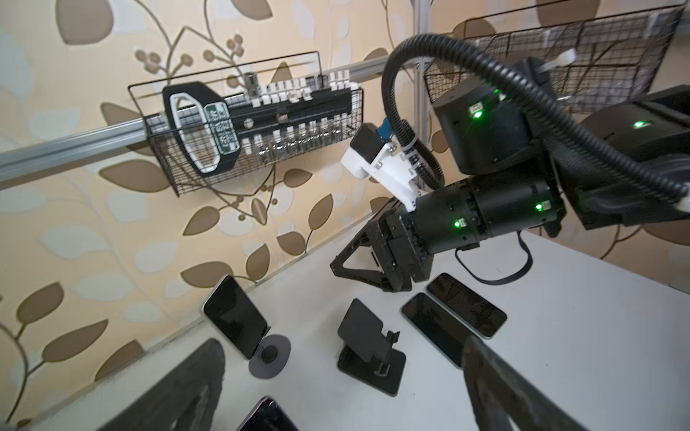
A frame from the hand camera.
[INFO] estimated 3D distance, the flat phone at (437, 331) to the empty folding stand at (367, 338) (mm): 165
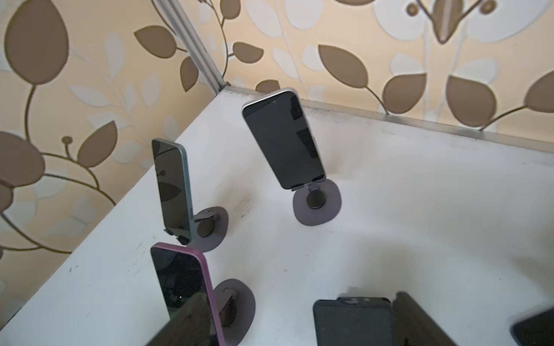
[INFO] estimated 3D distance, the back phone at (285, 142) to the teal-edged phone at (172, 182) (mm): 177
